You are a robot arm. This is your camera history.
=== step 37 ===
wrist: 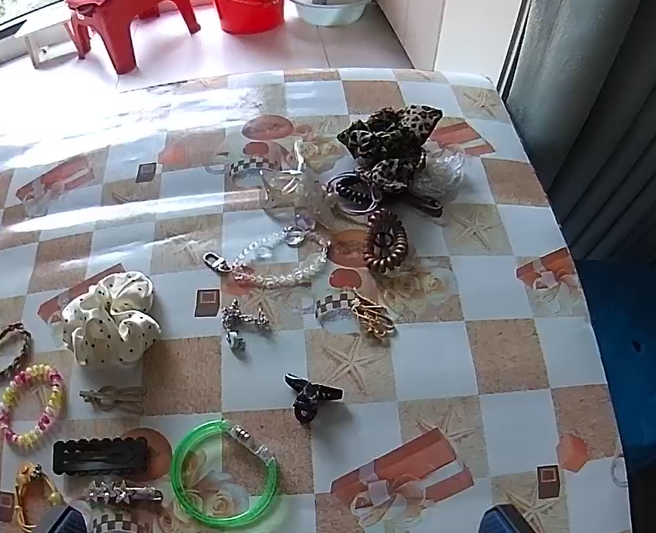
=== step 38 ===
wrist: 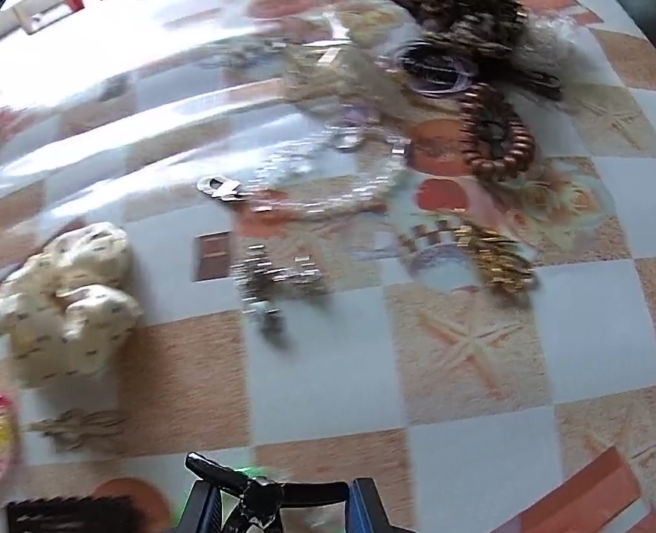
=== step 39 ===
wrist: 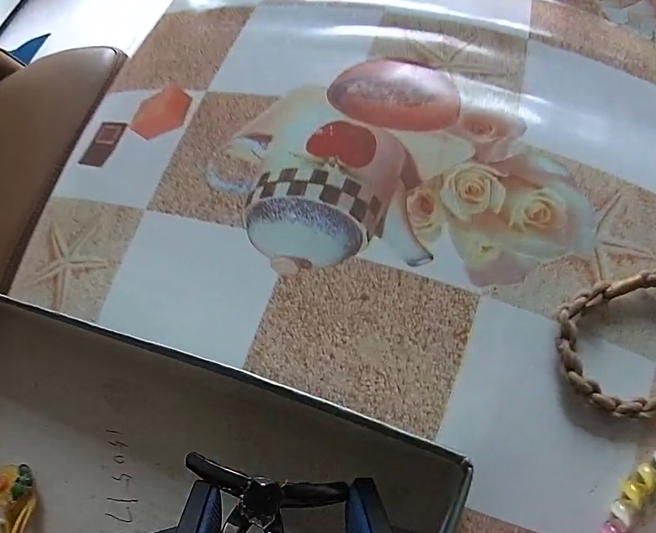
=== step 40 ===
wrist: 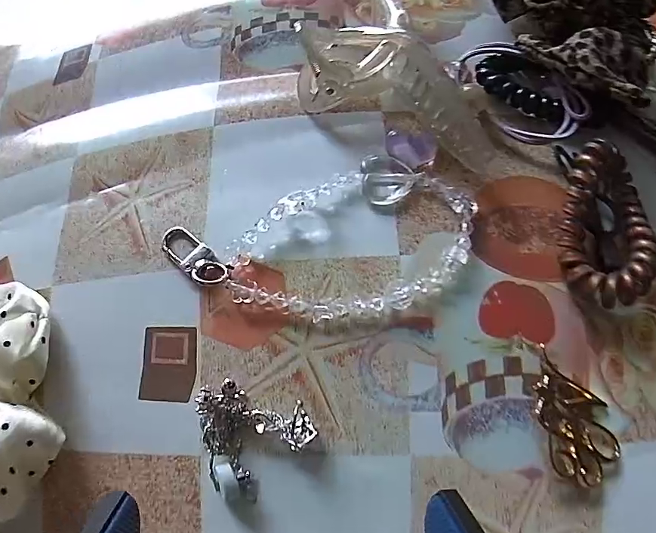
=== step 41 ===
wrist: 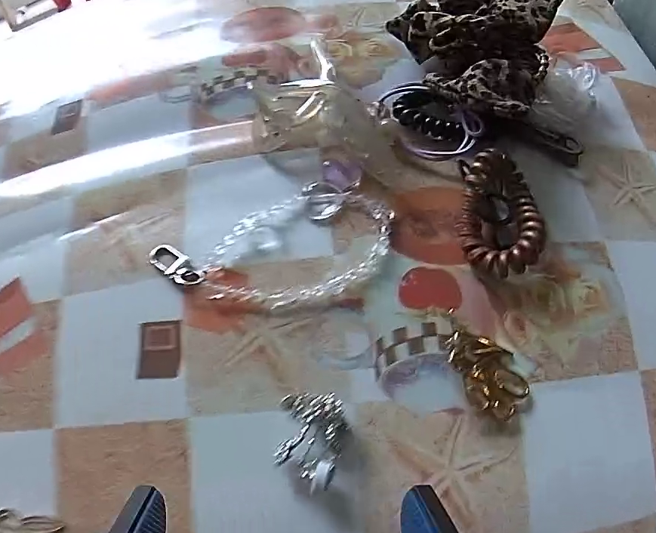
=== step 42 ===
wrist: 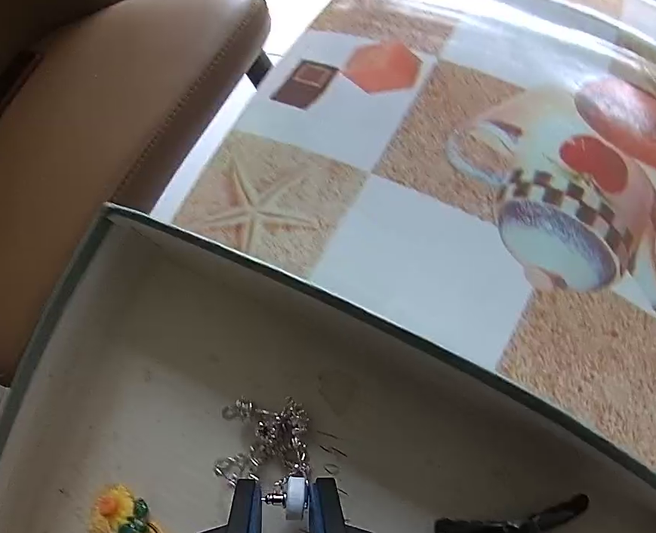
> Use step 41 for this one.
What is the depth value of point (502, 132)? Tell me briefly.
The distance from the camera to point (502, 132) is 0.226 m.
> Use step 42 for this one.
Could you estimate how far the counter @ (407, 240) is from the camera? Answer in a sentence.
The range from the camera to the counter @ (407, 240) is 0.154 m.
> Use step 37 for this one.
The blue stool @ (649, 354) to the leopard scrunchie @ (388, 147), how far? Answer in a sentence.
The real-world distance between the blue stool @ (649, 354) and the leopard scrunchie @ (388, 147) is approximately 0.439 m.
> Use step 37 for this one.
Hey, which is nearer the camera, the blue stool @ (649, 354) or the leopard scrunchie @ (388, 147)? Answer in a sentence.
Between the blue stool @ (649, 354) and the leopard scrunchie @ (388, 147), the one more in the foreground is the leopard scrunchie.
